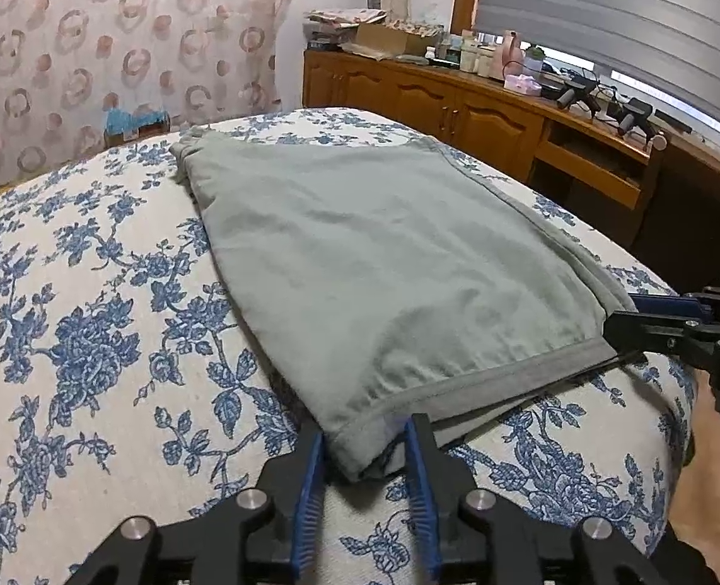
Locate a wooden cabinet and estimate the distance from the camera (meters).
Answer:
(471, 110), 1.284 meters

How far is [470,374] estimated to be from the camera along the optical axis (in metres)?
0.137

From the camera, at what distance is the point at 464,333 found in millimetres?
151

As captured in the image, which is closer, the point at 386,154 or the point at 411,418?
the point at 411,418

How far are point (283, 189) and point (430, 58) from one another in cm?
170.6

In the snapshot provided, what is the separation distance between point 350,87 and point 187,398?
1965mm

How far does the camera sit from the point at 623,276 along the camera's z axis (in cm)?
23.4

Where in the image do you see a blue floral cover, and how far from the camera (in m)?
(55, 349), 0.136 m

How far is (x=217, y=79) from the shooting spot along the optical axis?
1725mm

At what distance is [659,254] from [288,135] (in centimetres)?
74.8

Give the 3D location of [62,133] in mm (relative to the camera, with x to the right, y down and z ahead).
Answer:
(-1454, -819, 1369)

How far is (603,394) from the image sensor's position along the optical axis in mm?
150

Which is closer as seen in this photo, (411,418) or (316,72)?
(411,418)

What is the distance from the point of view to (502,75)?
52.13 inches

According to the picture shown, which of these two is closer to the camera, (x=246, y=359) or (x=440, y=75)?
(x=246, y=359)

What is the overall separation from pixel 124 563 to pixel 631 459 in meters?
0.177

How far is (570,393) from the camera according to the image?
5.87 inches

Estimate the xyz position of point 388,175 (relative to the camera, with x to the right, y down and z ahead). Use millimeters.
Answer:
(21, -88, 282)

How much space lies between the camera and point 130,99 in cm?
152.1
